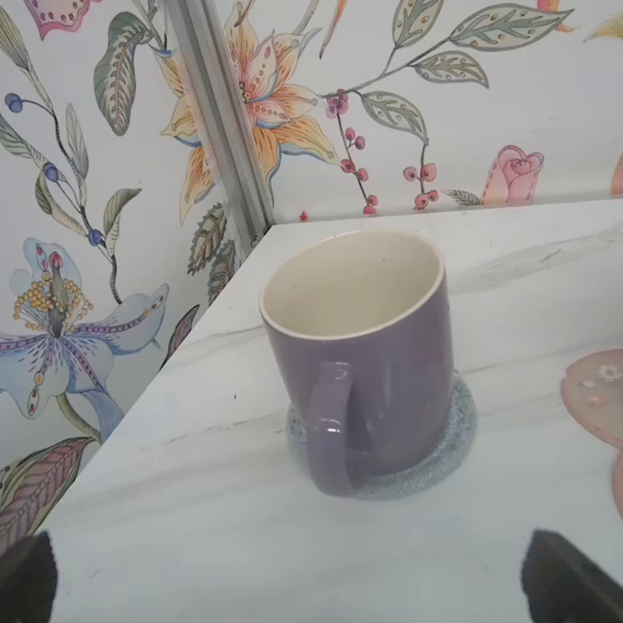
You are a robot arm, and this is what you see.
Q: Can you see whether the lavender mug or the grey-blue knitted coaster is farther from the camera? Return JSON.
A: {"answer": "grey-blue knitted coaster"}
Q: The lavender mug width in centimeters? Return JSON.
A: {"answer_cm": 7.4}
